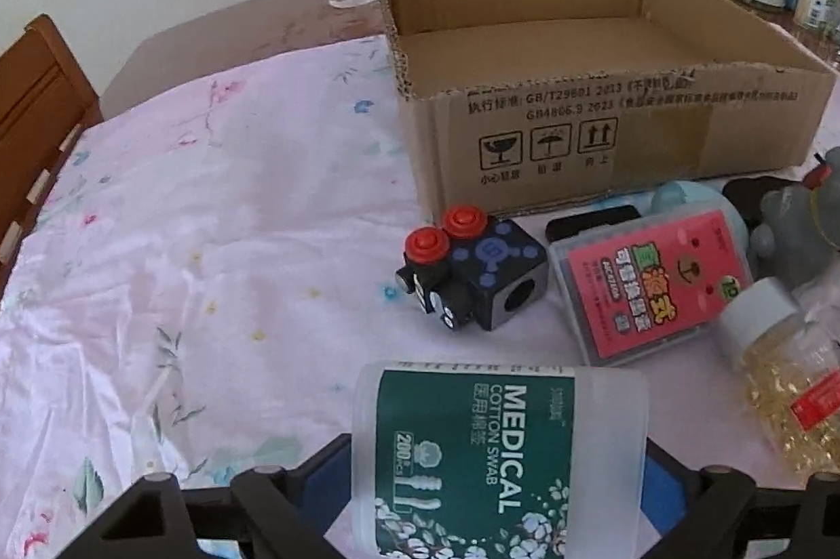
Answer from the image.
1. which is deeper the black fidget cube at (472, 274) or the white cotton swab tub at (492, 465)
the black fidget cube
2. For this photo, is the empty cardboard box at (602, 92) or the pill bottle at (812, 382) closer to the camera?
the pill bottle
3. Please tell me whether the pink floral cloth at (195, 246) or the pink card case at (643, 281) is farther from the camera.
the pink floral cloth
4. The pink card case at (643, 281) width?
0.052m
